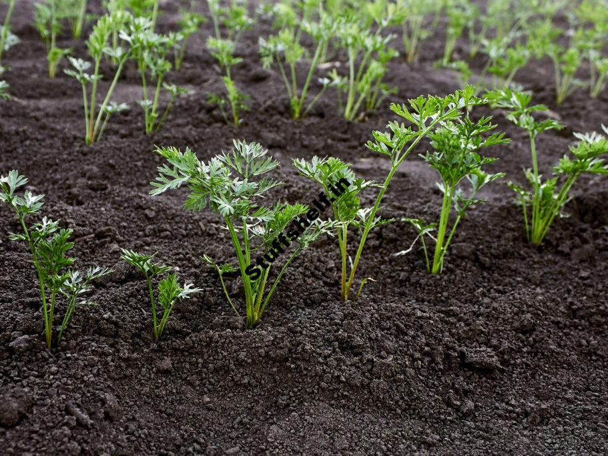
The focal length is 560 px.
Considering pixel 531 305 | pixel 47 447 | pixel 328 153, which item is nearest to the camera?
pixel 47 447

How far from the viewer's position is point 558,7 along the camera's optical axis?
302 inches

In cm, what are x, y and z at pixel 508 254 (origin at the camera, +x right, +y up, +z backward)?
(107, -14, -297)

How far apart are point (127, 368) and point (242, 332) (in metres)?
0.45

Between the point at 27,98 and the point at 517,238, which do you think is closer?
the point at 517,238

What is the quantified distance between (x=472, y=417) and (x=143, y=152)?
7.95 ft

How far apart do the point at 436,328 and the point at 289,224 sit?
103 cm

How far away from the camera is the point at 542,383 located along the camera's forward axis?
2241 millimetres

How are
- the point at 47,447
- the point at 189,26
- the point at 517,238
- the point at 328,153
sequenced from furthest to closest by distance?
the point at 189,26
the point at 328,153
the point at 517,238
the point at 47,447

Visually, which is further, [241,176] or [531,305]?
[241,176]

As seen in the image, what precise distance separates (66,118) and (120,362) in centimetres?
235

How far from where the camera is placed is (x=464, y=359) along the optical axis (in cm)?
228

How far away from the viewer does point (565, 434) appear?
2022mm

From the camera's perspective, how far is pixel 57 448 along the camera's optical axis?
5.63ft

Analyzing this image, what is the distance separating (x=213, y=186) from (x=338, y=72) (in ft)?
11.8

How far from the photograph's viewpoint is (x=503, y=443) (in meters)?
1.96

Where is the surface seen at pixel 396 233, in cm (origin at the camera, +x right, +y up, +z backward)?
(49, -3, -300)

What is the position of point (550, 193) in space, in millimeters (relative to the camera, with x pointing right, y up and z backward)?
(1240, 175, -2852)

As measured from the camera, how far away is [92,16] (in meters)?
5.38

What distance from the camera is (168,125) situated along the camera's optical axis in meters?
3.76

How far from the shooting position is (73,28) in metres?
5.32

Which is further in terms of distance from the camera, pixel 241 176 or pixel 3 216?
pixel 241 176

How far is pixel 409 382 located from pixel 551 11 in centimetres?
671
